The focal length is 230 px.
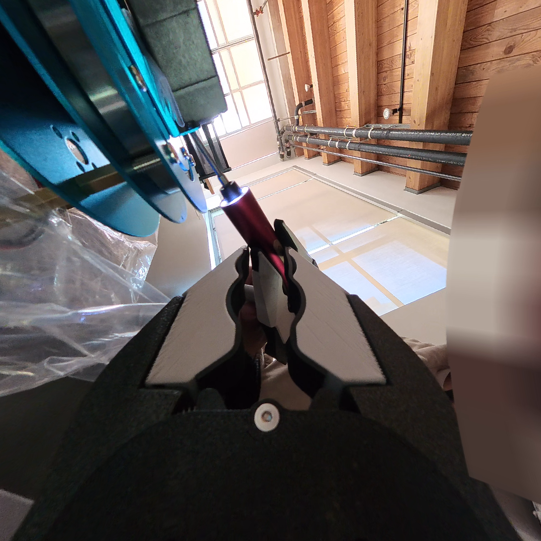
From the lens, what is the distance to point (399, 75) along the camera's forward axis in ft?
9.441

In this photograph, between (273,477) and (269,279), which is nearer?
(273,477)

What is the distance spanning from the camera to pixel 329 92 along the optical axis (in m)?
4.214

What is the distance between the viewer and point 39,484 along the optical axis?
0.069m

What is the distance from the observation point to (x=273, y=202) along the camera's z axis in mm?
4315

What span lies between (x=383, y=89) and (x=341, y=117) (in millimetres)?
1211

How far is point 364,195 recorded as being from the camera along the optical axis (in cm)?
332.3

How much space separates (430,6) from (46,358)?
338.3 centimetres

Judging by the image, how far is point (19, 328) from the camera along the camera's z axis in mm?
80

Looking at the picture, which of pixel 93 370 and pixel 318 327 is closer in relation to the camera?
pixel 318 327

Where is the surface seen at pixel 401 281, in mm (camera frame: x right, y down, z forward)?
(1147, 93, 1993)

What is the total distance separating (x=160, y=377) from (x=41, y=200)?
81 millimetres

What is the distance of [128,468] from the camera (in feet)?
0.144

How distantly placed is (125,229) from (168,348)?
0.154ft

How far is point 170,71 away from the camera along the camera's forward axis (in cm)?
7.5

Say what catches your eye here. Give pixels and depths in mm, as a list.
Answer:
- plate assembly (96, 140): 56 mm

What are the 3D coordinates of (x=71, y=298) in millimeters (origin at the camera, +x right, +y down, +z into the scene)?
(-89, 13, 102)
